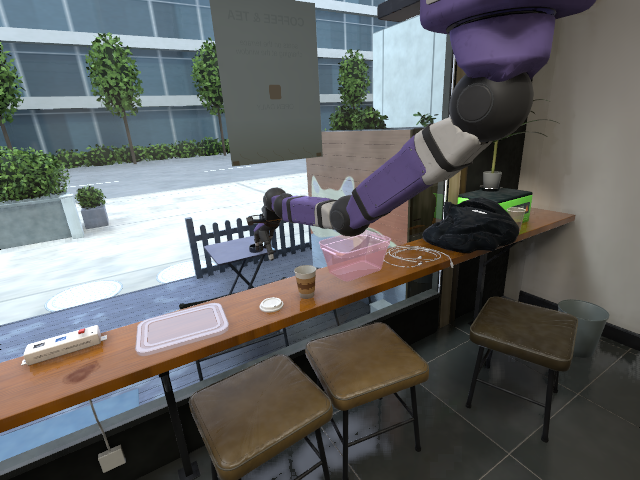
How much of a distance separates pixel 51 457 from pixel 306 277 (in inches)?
45.00

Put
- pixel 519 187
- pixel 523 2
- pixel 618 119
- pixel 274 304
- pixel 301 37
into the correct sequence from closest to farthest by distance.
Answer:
pixel 523 2, pixel 274 304, pixel 301 37, pixel 618 119, pixel 519 187

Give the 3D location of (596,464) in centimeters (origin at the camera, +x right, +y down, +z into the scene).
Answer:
(114.0, 92.5, 139.5)

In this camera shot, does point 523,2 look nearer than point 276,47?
Yes

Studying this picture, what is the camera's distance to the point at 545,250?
7.802ft

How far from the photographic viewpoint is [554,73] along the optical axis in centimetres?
210.7

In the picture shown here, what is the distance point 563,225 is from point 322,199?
211.7 cm

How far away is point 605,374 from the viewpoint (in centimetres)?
186.3

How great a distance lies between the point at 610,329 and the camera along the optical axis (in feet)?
6.984

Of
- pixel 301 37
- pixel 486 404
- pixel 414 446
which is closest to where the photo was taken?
pixel 301 37

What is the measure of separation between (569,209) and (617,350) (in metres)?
0.895

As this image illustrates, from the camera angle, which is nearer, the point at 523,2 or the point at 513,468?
the point at 523,2

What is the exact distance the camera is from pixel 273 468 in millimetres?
1457

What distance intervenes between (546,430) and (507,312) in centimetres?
51.9

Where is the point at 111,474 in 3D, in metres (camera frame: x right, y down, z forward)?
(-0.851, 0.957, 1.381)

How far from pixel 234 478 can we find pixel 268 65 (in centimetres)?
141.7

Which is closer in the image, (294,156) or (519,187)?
(294,156)

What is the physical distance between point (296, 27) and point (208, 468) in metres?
1.875

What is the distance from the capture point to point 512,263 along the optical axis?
2609 millimetres

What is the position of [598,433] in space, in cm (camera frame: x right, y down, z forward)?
(125.7, 87.3, 152.7)

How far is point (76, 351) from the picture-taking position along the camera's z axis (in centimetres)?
107.2

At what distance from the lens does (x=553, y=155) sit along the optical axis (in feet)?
7.245

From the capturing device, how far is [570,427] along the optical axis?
1564 millimetres
